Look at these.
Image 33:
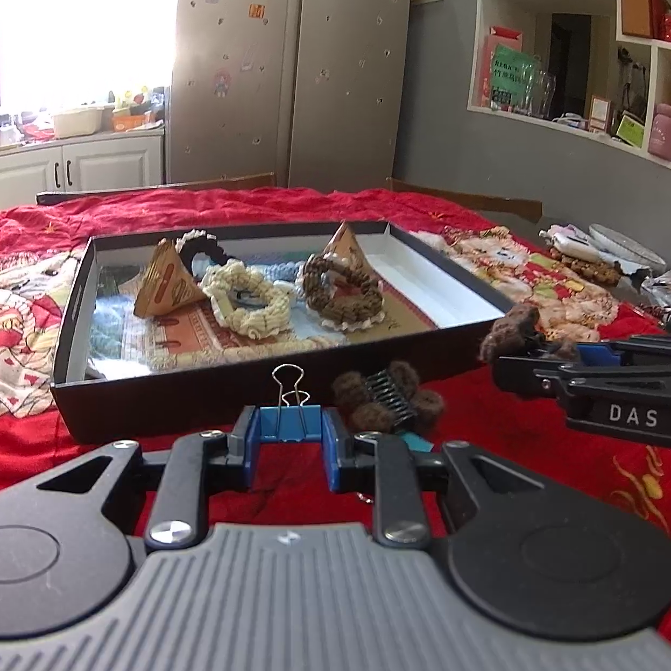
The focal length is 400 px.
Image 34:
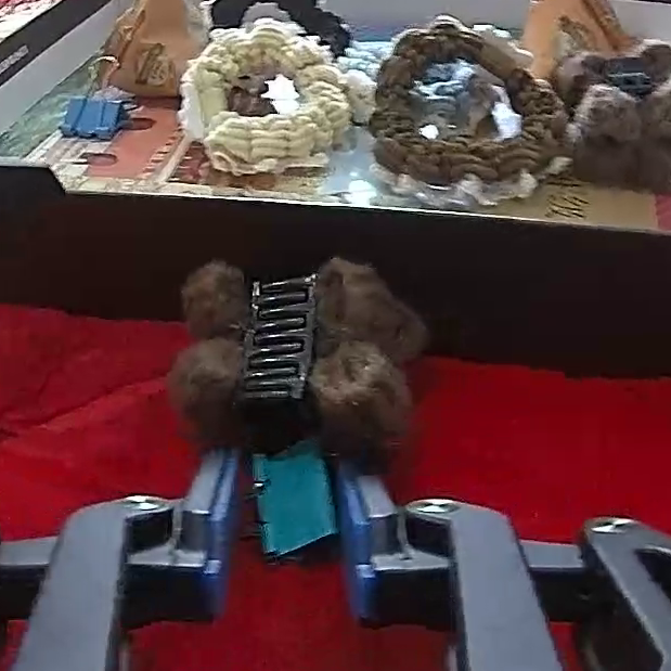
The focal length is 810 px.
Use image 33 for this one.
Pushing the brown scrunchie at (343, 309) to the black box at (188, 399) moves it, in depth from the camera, closer
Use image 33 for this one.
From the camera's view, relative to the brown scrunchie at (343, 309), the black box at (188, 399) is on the left.
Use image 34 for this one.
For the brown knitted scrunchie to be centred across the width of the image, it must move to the left.
